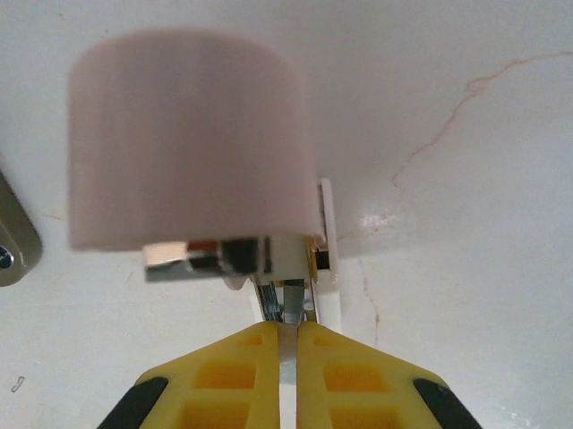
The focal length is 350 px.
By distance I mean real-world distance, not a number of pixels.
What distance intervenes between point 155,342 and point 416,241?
0.325ft

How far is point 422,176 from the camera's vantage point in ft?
0.307

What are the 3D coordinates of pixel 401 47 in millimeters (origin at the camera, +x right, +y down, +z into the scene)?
(26, -38, 79)

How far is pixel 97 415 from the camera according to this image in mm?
154

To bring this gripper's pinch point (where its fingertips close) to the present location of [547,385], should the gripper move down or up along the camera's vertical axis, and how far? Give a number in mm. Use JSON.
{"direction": "down", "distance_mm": 30}

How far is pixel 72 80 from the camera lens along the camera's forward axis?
8.3cm

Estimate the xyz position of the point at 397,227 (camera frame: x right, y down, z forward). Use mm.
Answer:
(33, 4, 101)

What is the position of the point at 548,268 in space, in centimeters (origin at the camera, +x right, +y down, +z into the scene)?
(8.0, 1.6, 10.5)

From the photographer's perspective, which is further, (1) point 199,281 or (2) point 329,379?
(1) point 199,281

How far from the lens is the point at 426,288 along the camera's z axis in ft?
0.364

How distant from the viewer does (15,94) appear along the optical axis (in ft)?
0.291

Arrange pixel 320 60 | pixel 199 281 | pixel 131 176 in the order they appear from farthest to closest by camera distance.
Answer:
pixel 199 281
pixel 320 60
pixel 131 176

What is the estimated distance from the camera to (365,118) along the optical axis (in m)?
0.087

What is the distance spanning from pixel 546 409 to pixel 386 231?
0.107 meters

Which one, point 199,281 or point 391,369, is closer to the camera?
point 391,369

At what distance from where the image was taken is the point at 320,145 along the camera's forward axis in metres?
0.091

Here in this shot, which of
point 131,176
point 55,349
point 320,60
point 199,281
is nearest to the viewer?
point 131,176

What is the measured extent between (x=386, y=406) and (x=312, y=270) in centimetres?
4.3

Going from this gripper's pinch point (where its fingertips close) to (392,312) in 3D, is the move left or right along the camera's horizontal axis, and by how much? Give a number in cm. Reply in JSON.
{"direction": "right", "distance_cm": 3.4}

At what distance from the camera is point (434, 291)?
0.111m

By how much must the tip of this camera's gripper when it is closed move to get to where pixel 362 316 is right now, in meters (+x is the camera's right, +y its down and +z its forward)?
(0.025, 0.001, 0.024)

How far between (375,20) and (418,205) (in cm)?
4.8

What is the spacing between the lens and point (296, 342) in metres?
0.089

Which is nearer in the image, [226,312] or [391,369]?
[391,369]

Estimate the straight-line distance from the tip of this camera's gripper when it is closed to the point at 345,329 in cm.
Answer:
3.4
